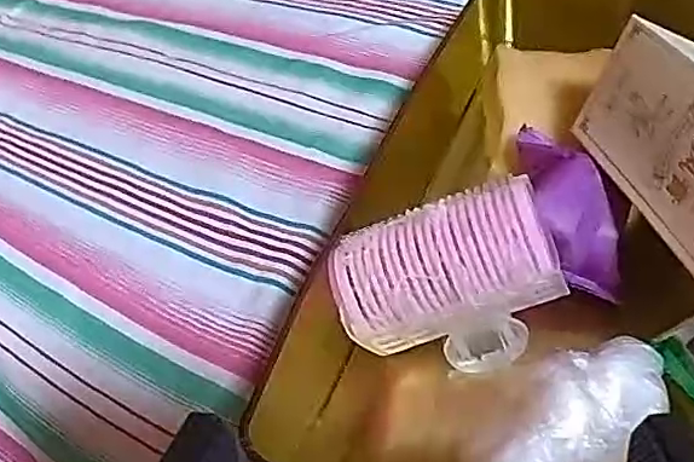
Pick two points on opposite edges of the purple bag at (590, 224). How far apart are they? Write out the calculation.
Physical span ≈ 6.0 cm
Opposite edges: (552, 139), (619, 290)
Span in the image = √((619 - 552)² + (290 - 139)²) = 165 px
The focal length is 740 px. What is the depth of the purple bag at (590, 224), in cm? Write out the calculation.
Depth = focal length × physical span / span in the image = 740 × 6.0 / 165 = 26.9 cm
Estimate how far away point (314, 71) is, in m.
0.379
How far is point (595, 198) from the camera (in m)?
0.253
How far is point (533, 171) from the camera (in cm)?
26.6
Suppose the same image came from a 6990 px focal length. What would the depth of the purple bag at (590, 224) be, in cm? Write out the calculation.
Depth = focal length × physical span / span in the image = 6990 × 6.0 / 165 = 254.2 cm
